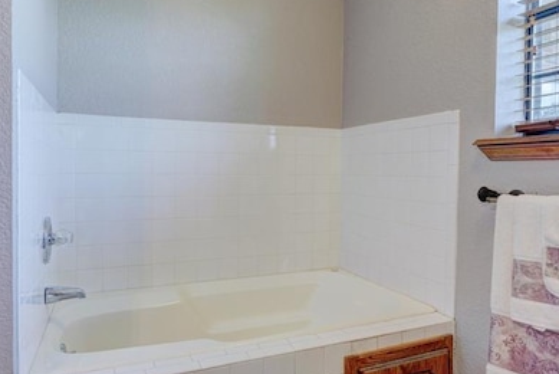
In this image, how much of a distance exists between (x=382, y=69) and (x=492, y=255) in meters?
1.16

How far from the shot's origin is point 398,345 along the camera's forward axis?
159cm

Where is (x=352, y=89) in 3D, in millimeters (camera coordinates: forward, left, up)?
(2496, -470, 616)

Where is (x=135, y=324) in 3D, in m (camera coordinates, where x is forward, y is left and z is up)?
(1.98, 0.70, -0.67)

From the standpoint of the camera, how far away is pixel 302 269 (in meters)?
2.55

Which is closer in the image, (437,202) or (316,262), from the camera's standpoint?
(437,202)

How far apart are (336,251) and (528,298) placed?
1.38 meters

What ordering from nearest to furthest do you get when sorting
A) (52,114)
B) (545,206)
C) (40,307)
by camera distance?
(545,206) < (40,307) < (52,114)

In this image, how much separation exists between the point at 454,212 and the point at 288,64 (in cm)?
135

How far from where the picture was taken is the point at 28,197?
4.25 feet

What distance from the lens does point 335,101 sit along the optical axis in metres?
2.60

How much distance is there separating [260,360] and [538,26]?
5.41 ft

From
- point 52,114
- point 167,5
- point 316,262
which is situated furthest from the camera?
point 316,262

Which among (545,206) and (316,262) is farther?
(316,262)

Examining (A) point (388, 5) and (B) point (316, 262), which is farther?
(B) point (316, 262)

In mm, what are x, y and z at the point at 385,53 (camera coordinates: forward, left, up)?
(2175, -595, 739)

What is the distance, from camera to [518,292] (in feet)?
4.50

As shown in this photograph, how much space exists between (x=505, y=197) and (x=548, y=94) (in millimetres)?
435

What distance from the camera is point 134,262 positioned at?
2171 millimetres

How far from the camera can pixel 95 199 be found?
6.84ft

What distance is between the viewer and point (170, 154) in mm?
2215

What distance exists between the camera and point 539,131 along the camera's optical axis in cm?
146

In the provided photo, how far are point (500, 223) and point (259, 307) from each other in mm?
1372
